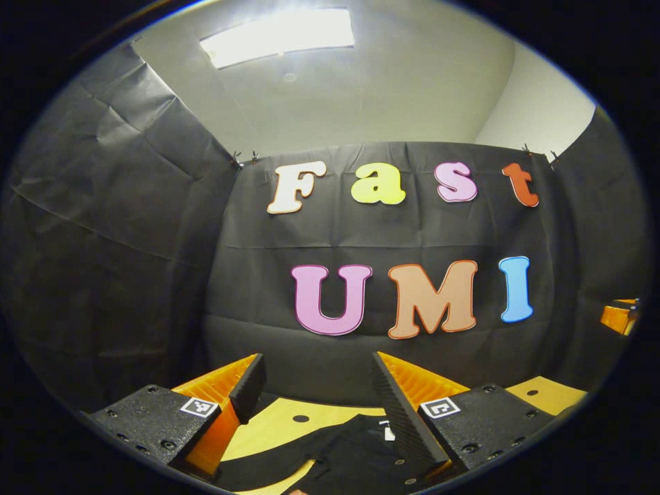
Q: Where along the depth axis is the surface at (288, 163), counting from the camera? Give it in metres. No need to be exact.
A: 1.13 m, roughly.
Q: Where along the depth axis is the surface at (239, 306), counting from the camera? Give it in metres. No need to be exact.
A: 0.84 m, roughly.
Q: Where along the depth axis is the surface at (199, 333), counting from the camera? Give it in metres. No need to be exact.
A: 0.77 m, roughly.
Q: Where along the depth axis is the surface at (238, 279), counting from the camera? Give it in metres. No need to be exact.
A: 0.90 m, roughly.
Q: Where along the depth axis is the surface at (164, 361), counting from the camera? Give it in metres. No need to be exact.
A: 0.51 m, roughly.
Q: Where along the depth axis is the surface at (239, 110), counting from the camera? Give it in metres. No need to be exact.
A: 1.70 m, roughly.
